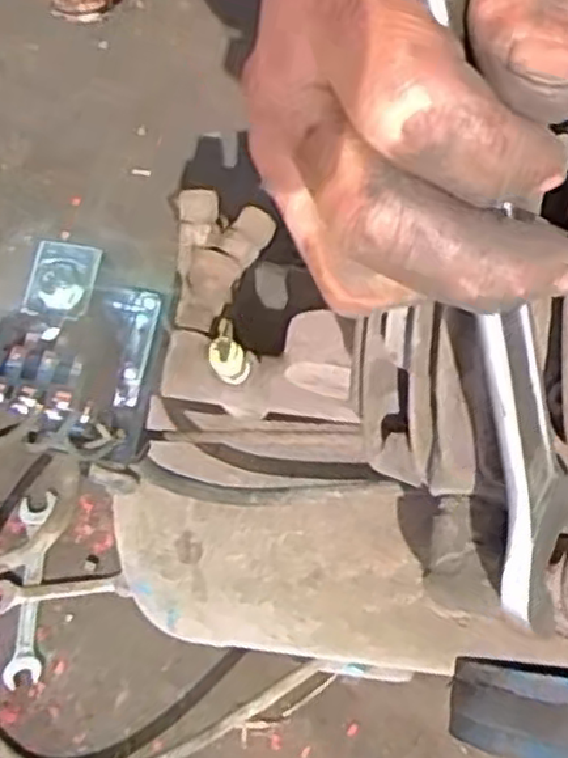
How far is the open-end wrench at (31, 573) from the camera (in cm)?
96.9
